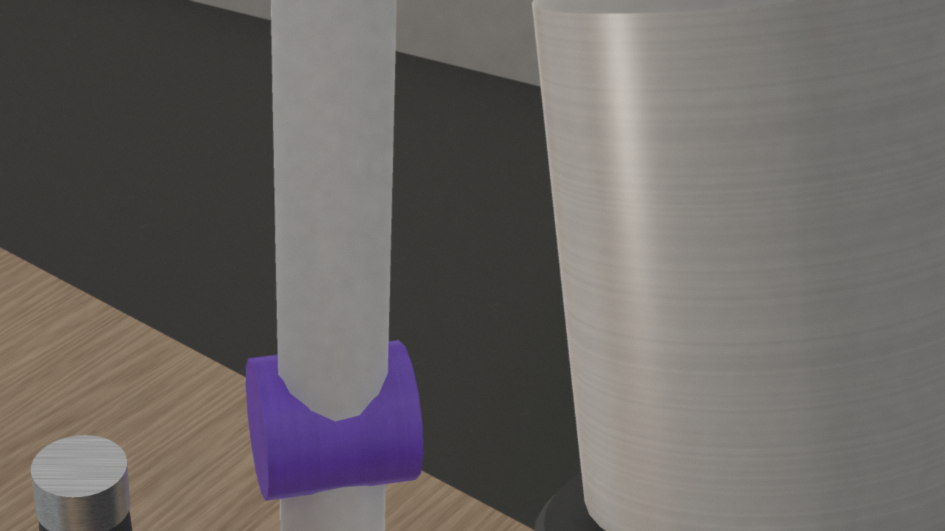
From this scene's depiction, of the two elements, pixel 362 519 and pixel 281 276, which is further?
pixel 362 519

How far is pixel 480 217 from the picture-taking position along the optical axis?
279.1cm

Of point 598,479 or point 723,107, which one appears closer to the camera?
point 723,107

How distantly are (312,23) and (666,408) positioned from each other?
15.21 inches

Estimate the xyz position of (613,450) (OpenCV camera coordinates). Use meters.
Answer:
(0.019, 0.025, 0.245)

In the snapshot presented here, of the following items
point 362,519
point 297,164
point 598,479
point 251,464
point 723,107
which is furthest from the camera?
point 251,464

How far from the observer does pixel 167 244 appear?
2695 mm

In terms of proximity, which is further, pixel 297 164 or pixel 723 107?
pixel 297 164

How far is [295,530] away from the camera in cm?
73.5

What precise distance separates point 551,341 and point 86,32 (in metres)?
1.160

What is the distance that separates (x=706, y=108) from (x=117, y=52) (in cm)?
303.6

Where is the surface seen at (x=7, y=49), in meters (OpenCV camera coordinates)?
(-0.797, -0.371, 3.164)

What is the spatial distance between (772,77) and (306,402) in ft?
1.609

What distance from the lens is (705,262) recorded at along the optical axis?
227 mm

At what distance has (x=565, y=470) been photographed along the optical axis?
2.319 meters

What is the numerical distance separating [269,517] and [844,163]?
714mm

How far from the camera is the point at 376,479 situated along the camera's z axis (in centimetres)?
71.3

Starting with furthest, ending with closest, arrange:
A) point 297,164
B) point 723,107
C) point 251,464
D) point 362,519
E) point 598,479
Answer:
point 251,464, point 362,519, point 297,164, point 598,479, point 723,107

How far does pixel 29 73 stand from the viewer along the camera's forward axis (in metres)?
3.097

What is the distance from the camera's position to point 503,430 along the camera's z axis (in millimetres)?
2378

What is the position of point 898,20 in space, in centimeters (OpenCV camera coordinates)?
(5.1, -2.9, 22.0)

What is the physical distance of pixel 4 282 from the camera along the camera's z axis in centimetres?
106.1

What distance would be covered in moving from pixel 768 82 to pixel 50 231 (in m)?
2.575
